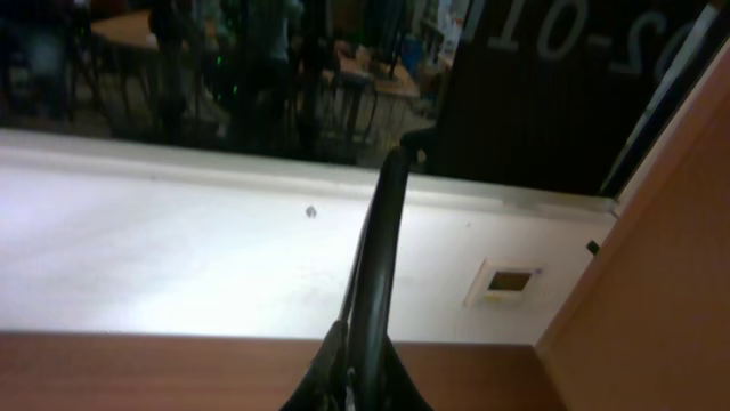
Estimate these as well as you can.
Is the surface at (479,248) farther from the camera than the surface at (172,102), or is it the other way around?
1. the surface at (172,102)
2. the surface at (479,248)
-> 2.
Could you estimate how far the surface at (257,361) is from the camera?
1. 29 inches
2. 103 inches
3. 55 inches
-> 1.
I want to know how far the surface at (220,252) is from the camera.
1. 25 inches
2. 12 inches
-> 1.
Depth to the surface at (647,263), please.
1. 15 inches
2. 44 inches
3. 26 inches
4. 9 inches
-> 3.
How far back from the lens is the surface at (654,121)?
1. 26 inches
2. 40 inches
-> 1.
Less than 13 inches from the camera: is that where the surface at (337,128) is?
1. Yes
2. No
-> 2.
